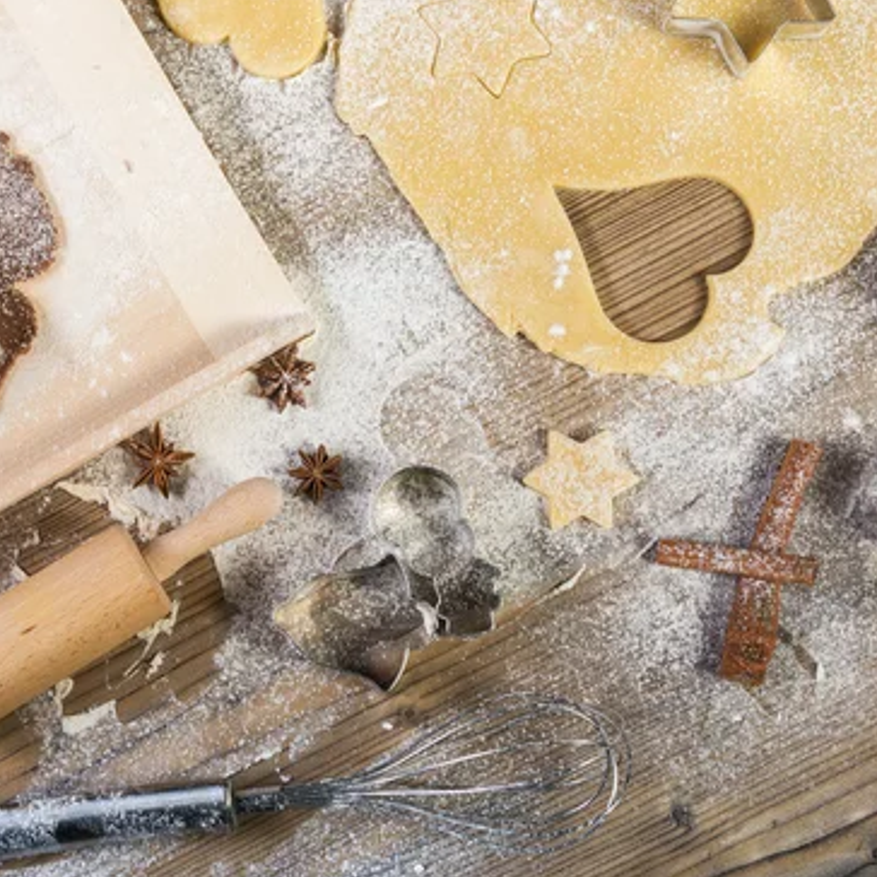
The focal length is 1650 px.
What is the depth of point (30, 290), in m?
0.574
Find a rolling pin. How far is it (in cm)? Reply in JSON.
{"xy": [34, 639], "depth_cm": 54.6}
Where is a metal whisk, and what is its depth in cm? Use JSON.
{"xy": [437, 781], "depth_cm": 59.0}
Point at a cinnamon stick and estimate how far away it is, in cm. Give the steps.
Location: (757, 593)
Edges: (738, 680), (803, 442)
Apparent size = √((803 − 738)² + (680 − 442)²) = 247 px
Actual size ≈ 8.8 cm
Depth = focal length × actual size ÷ apparent size = 1650 × 8.8 ÷ 247 = 58.8 cm
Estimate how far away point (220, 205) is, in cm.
57.4
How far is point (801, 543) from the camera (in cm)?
59.5
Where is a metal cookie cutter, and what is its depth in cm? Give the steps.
Location: (398, 584)
Edges: (321, 663), (463, 507)
Apparent size = √((463 − 321)² + (663 − 507)²) = 211 px
Actual size ≈ 7.5 cm
Depth = focal length × actual size ÷ apparent size = 1650 × 7.5 ÷ 211 = 58.6 cm
